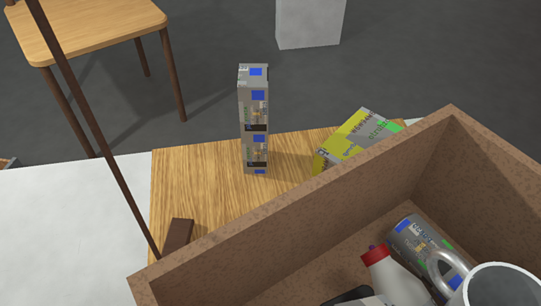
the box at [254, 116] camera distance	47.6 centimeters
pixel [391, 214] depth from viewpoint	51.7 centimeters
the mug at [485, 282] depth estimate	31.8 centimeters
shallower of pixel [390, 50] and pixel [322, 240]	Pixel [322, 240]
camera range to pixel [383, 278]	37.1 centimeters
